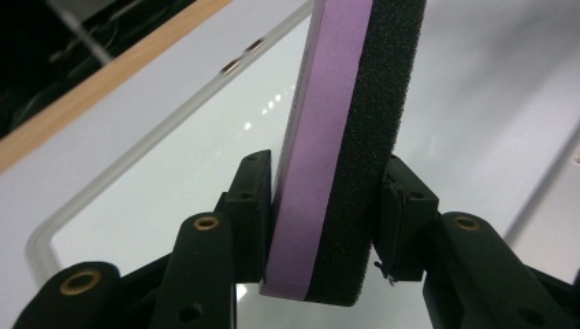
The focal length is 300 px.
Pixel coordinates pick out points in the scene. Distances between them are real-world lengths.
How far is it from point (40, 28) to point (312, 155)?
1810 millimetres

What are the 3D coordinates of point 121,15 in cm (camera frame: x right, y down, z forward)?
(-96.9, -85.4, 168.9)

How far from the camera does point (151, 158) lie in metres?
0.241

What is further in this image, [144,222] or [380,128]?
[144,222]

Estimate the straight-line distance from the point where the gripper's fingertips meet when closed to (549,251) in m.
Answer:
0.128

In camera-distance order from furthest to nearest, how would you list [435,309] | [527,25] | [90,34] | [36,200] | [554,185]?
[90,34], [36,200], [527,25], [554,185], [435,309]

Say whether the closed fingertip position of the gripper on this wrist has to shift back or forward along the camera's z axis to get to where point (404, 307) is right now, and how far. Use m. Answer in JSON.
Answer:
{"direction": "forward", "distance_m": 0.035}

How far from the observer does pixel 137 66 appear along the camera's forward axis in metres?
0.367

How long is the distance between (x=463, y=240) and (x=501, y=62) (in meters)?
0.213

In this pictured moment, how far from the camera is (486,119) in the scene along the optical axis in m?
0.192

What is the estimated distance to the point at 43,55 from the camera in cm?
125.8

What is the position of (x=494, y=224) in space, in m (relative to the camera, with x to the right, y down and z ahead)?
(0.110, 0.032, 0.159)

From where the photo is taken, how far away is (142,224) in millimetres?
210

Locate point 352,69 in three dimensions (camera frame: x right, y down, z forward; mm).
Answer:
(15, -23, 71)

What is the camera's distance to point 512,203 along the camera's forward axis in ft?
0.530

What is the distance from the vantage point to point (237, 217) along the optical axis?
0.069 m

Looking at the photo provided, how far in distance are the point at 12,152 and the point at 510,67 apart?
486mm

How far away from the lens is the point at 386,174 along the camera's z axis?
75 millimetres

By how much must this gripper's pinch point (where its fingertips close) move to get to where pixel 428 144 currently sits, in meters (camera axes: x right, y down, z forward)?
(0.080, -0.021, 0.078)

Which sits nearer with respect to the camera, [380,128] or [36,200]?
[380,128]

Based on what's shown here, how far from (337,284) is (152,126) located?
0.815ft

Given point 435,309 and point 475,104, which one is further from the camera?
point 475,104

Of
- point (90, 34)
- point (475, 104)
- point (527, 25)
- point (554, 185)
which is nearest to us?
point (554, 185)

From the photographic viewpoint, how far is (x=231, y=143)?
23.0 centimetres

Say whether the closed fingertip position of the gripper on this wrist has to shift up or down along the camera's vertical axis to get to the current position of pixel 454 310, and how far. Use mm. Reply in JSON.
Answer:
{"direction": "down", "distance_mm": 22}

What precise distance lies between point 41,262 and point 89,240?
0.117ft
